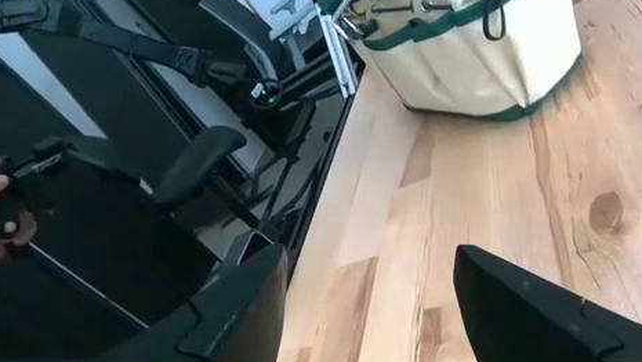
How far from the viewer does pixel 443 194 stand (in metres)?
0.346

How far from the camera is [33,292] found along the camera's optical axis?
6.001 feet

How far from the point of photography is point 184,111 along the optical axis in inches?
115.46

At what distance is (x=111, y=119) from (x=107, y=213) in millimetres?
969

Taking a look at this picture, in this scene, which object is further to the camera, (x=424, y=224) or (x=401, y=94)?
(x=401, y=94)

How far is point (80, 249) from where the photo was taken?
2030 millimetres

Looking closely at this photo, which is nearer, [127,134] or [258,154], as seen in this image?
[127,134]

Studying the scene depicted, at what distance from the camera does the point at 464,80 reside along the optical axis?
0.354 m

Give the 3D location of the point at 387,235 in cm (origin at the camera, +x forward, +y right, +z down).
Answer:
(35.5, 5.3, 4.3)

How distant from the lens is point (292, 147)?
326.6cm

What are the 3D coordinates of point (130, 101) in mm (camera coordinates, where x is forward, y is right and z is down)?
(2826, -1189, -496)

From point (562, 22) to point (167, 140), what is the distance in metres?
2.855

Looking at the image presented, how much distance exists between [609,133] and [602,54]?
0.309ft

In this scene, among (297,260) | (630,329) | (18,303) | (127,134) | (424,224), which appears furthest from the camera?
(127,134)

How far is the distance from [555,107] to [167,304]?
7.464 feet

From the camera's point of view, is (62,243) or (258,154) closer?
(62,243)

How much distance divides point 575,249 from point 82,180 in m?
2.284

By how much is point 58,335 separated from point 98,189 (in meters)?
0.684

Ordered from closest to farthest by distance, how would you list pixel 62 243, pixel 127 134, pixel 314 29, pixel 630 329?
pixel 630 329, pixel 62 243, pixel 314 29, pixel 127 134

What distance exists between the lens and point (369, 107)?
0.556 meters

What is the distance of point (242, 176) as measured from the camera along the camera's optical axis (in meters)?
3.101

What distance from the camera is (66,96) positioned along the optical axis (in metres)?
2.885

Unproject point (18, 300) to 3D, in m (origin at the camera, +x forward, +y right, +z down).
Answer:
(1.778, -1.194, 0.472)
